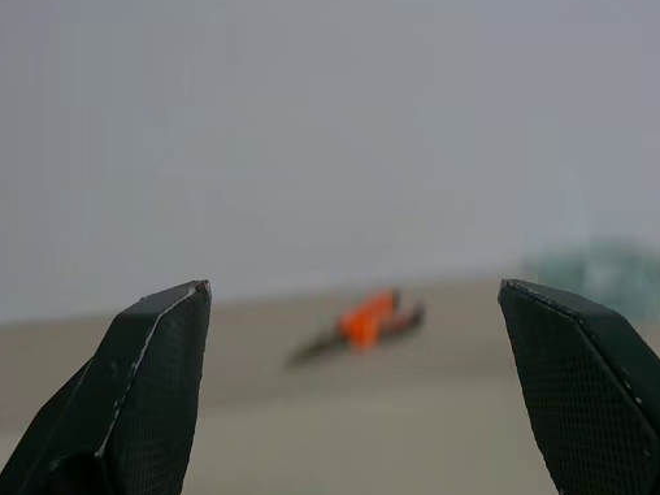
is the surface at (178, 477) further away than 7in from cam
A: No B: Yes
A: No
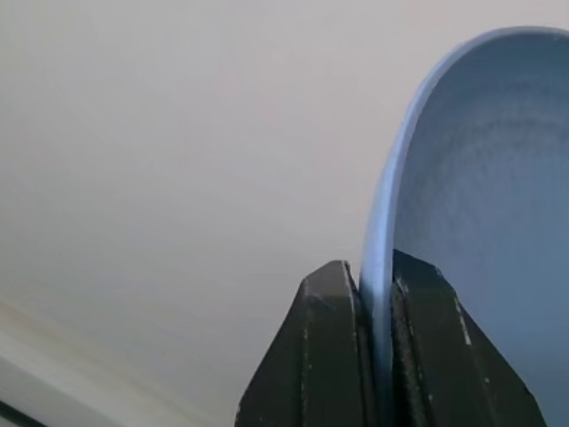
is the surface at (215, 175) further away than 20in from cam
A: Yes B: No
A: Yes
